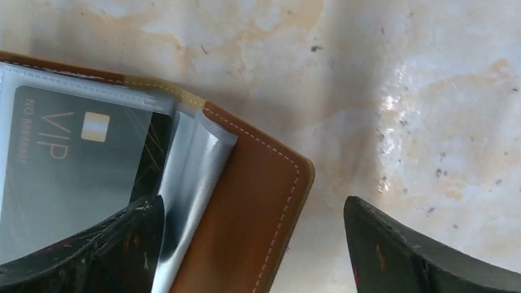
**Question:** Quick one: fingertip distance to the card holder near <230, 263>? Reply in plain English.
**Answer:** About 2.8 centimetres from the card holder near <230, 263>.

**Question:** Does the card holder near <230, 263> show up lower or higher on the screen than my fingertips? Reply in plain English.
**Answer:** In the photo, the card holder near <230, 263> appears lower than the fingertips.

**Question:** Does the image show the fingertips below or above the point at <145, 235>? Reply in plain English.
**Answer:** In the image, the fingertips are above the point at <145, 235>.

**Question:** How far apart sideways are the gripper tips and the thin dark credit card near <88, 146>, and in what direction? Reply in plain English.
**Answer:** Approximately 5.9 centimetres left.

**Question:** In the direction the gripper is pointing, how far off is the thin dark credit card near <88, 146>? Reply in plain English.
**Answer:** That'd be 0.7 centimetres.

